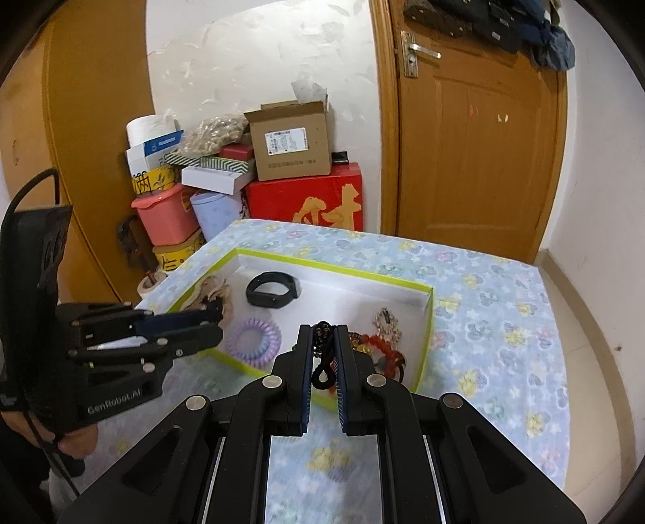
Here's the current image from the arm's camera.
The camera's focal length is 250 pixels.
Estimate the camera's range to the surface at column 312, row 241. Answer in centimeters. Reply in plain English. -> Close to 40.9 centimetres.
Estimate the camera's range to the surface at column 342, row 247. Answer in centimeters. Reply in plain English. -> Close to 38.5 centimetres.
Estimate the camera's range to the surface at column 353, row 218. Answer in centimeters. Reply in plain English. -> Close to 85.3 centimetres.
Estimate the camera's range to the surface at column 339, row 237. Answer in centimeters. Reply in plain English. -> Close to 40.7 centimetres.
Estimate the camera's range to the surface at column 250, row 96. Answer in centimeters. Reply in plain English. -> Close to 73.7 centimetres.
